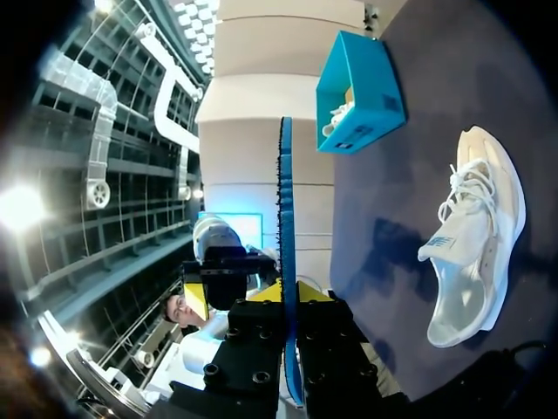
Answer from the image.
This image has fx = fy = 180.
[INFO] farther one between the spot at (242,64) and the spot at (363,266): The spot at (242,64)
[INFO] the spot at (244,172) distance from viewpoint: 184 centimetres
[INFO] measured depth of the spot at (245,170): 183 centimetres
[INFO] range to the spot at (168,334): 398 centimetres
